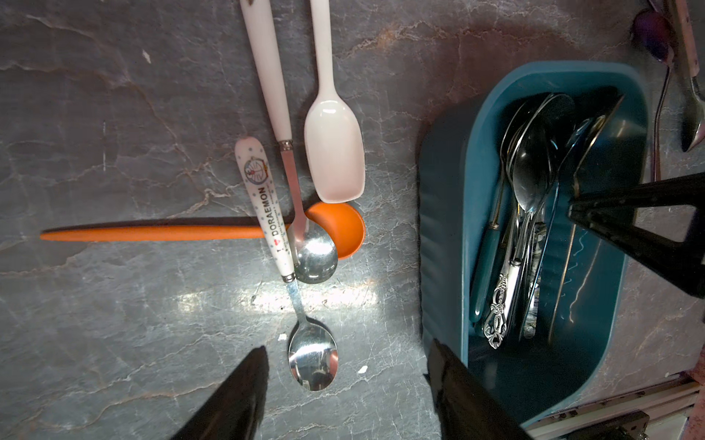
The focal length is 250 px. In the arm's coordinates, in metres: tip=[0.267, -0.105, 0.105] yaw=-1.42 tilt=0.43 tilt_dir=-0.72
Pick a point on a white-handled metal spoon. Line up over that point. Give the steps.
White-handled metal spoon: pixel (317, 255)
Going straight down, the gripper lands at: (310, 273)
Error right in the image: about 0.005 m
Error up in the image: about 0.013 m
Image right, in the arm's axes = (cos(yaw), sin(yaw)) = (cos(-1.42), sin(-1.42)) = (0.150, -0.989)
Image up, in the arm's axes = (-sin(yaw), cos(yaw)) = (0.989, 0.150)
Move = error right * image right + error up * image up = 0.005 * (0.150, -0.989) + 0.013 * (0.989, 0.150) = (0.014, -0.003) m
Goal = tip + move = (0.267, -0.105) + (0.014, -0.003) = (0.281, -0.108) m
Distance to move = sqrt(0.014^2 + (-0.003)^2) = 0.014 m
Already lined up (within 0.02 m)? 0.014 < 0.02, so yes
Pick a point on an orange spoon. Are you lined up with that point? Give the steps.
Orange spoon: pixel (152, 231)
Going straight down, the gripper lands at: (310, 273)
Error right in the image: about -0.088 m
Error up in the image: about 0.035 m
Image right, in the arm's axes = (cos(yaw), sin(yaw)) = (cos(-1.42), sin(-1.42)) = (0.150, -0.989)
Image up, in the arm's axes = (-sin(yaw), cos(yaw)) = (0.989, 0.150)
Move = error right * image right + error up * image up = -0.088 * (0.150, -0.989) + 0.035 * (0.989, 0.150) = (0.021, 0.092) m
Goal = tip + move = (0.267, -0.105) + (0.021, 0.092) = (0.288, -0.013) m
Distance to move = sqrt(0.021^2 + 0.092^2) = 0.094 m
Lined up (within 0.02 m)? 0.094 >= 0.02, so no
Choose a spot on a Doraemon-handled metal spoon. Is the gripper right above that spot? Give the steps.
Doraemon-handled metal spoon: pixel (312, 362)
Going straight down, the gripper lands at: (310, 273)
Error right in the image: about -0.001 m
Error up in the image: about -0.065 m
Image right, in the arm's axes = (cos(yaw), sin(yaw)) = (cos(-1.42), sin(-1.42)) = (0.150, -0.989)
Image up, in the arm's axes = (-sin(yaw), cos(yaw)) = (0.989, 0.150)
Move = error right * image right + error up * image up = -0.001 * (0.150, -0.989) + (-0.065) * (0.989, 0.150) = (-0.064, -0.009) m
Goal = tip + move = (0.267, -0.105) + (-0.064, -0.009) = (0.203, -0.114) m
Distance to move = sqrt((-0.064)^2 + (-0.009)^2) = 0.065 m
Lined up (within 0.02 m)? 0.065 >= 0.02, so no
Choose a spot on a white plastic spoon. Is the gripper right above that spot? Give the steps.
White plastic spoon: pixel (333, 160)
Going straight down, the gripper lands at: (310, 273)
Error right in the image: about 0.017 m
Error up in the image: about 0.072 m
Image right, in the arm's axes = (cos(yaw), sin(yaw)) = (cos(-1.42), sin(-1.42)) = (0.150, -0.989)
Image up, in the arm's axes = (-sin(yaw), cos(yaw)) = (0.989, 0.150)
Move = error right * image right + error up * image up = 0.017 * (0.150, -0.989) + 0.072 * (0.989, 0.150) = (0.074, -0.006) m
Goal = tip + move = (0.267, -0.105) + (0.074, -0.006) = (0.341, -0.111) m
Distance to move = sqrt(0.074^2 + (-0.006)^2) = 0.074 m
Lined up (within 0.02 m)? 0.074 >= 0.02, so no
